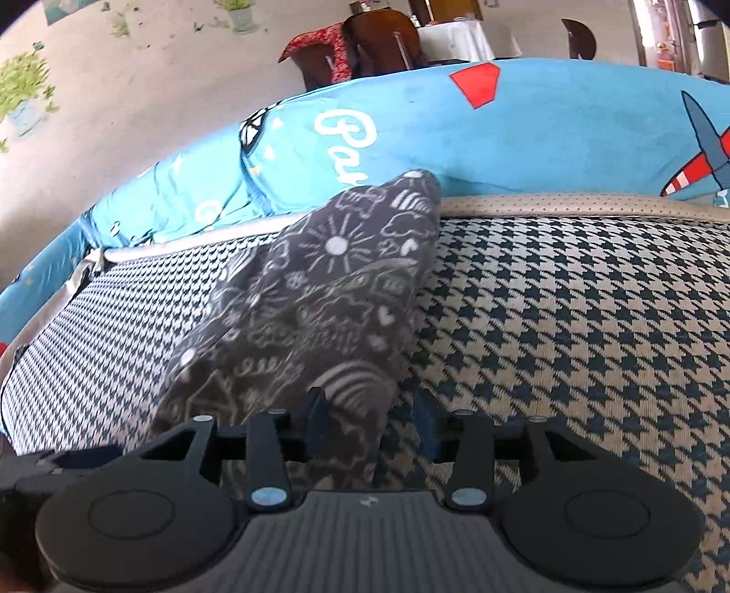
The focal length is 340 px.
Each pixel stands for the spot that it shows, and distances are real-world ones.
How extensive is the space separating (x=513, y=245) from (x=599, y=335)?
0.411 ft

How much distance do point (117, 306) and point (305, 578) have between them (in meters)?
0.647

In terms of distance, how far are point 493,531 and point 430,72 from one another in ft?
1.412

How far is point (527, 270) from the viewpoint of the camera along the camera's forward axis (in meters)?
0.261

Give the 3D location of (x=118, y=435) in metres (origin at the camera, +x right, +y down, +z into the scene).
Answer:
(-0.254, 0.121, 0.263)

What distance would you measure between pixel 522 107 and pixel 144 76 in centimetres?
160.4

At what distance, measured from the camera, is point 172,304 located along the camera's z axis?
41.7 cm

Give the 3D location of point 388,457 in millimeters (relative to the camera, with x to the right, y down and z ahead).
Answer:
(12, 83, 190)

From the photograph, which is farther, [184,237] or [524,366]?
[184,237]

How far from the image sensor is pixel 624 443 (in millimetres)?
140

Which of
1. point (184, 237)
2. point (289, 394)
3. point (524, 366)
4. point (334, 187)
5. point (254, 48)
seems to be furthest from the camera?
point (254, 48)

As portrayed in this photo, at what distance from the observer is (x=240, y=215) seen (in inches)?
20.01

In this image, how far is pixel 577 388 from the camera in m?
0.176

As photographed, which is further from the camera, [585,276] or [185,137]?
[185,137]

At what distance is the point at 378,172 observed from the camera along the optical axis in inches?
15.59

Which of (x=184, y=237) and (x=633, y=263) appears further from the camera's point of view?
(x=184, y=237)

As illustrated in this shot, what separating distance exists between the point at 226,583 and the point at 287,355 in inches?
7.32

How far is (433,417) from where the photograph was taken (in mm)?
97

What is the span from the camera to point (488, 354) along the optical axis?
220mm

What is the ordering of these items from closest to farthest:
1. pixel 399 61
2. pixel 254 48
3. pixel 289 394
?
pixel 289 394 → pixel 399 61 → pixel 254 48

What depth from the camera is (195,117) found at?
1248mm

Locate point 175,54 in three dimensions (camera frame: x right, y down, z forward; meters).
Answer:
(-0.905, -1.239, 1.047)
